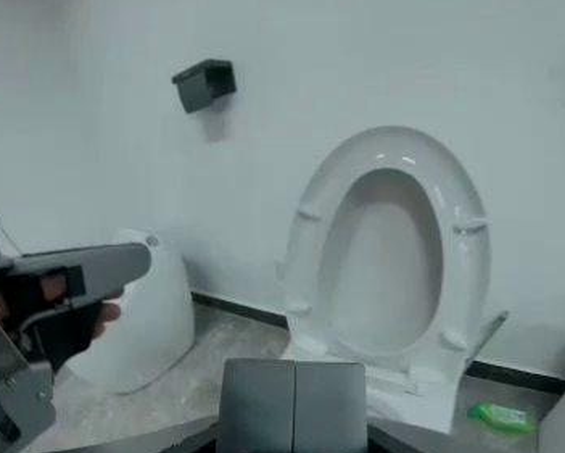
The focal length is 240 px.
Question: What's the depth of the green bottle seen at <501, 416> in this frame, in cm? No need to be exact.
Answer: Somewhere near 47 cm.

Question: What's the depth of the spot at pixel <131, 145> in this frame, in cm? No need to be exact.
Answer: Somewhere near 110 cm.

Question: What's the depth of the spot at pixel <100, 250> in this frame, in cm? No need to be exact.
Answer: Somewhere near 15 cm.

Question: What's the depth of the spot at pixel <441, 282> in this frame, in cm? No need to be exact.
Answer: Somewhere near 32 cm.

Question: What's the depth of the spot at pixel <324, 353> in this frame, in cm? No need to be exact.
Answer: Somewhere near 44 cm.

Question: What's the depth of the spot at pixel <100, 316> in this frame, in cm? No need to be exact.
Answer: Somewhere near 17 cm.

